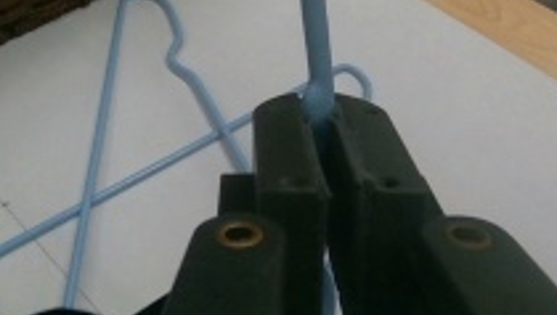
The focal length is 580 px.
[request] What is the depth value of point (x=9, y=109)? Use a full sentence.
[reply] Point (x=9, y=109) is at a depth of 31 centimeters.
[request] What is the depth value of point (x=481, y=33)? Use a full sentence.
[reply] Point (x=481, y=33) is at a depth of 43 centimeters.
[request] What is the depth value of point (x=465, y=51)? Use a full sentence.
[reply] Point (x=465, y=51) is at a depth of 38 centimeters.
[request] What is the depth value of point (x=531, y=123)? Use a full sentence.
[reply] Point (x=531, y=123) is at a depth of 35 centimeters.
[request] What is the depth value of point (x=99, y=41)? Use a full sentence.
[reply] Point (x=99, y=41) is at a depth of 35 centimeters.
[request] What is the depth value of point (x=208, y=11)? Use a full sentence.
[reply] Point (x=208, y=11) is at a depth of 37 centimeters.
